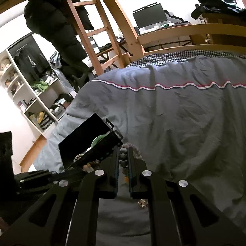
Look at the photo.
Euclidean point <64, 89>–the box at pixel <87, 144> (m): 2.220
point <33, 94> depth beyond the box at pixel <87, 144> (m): 1.214
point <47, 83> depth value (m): 1.770
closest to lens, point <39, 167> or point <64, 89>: point <39, 167>
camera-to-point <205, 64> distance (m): 0.343
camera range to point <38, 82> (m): 1.699
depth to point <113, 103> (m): 0.444
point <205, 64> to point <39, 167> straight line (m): 0.783
